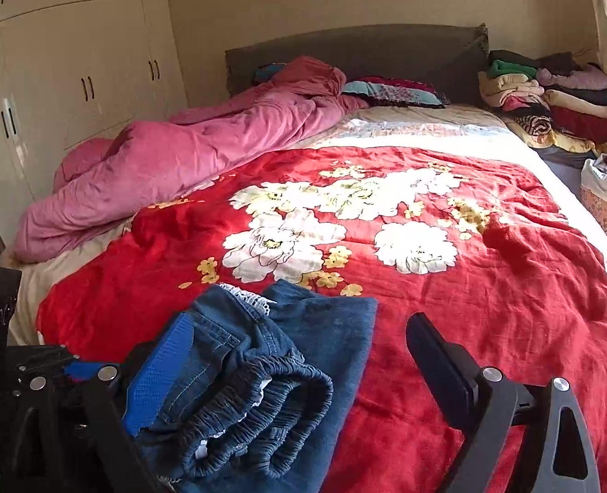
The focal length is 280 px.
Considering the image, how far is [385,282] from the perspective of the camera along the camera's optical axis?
0.303m

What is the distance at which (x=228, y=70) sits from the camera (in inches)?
83.25

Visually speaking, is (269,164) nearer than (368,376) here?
No

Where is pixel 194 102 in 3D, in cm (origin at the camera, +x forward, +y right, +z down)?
(261.4, -119.1, -156.7)

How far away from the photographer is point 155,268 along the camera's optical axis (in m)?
0.392

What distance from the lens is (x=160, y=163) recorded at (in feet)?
1.879

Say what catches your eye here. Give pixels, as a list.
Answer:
- cream wardrobe (73, 76)

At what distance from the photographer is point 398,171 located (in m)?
0.556

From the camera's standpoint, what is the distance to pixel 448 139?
750 mm

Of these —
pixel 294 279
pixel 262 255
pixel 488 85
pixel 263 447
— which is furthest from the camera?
pixel 488 85

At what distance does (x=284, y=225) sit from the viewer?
1.397 feet

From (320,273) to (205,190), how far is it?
0.430m

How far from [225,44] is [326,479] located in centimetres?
295.5

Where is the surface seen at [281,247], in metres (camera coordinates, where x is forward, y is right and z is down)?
(0.379, -0.030, 0.002)

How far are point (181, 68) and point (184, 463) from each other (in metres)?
3.330

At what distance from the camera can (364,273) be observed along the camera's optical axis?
0.321m

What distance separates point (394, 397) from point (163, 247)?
0.423 meters

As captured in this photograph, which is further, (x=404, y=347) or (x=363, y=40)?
(x=363, y=40)
